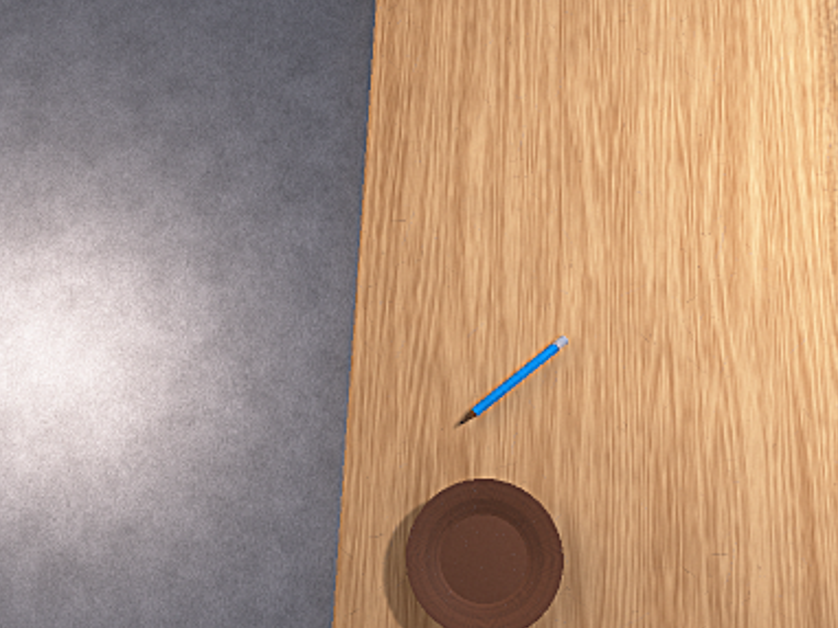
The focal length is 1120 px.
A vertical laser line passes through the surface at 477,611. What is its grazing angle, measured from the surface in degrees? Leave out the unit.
66

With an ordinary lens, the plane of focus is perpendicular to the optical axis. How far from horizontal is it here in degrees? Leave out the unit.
16

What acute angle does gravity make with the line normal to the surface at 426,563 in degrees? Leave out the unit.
24

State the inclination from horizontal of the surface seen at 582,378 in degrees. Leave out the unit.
0

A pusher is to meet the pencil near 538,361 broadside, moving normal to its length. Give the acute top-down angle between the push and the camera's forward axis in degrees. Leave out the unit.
39

